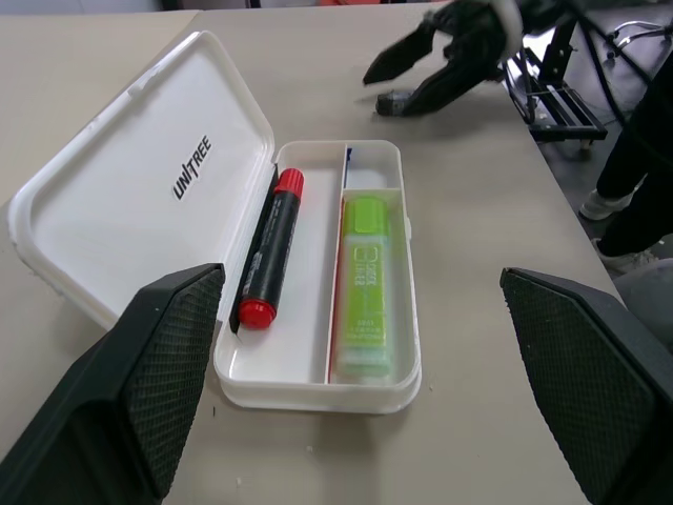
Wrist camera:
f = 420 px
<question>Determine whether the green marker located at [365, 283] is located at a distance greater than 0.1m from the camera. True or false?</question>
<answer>true</answer>
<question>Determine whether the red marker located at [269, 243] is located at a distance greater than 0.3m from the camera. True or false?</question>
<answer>false</answer>
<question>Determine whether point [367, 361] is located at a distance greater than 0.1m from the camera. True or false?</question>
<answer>true</answer>
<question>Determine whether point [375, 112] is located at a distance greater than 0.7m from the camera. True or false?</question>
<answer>false</answer>
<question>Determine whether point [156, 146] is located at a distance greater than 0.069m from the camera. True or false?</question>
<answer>true</answer>
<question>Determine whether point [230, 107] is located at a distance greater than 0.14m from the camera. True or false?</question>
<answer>true</answer>
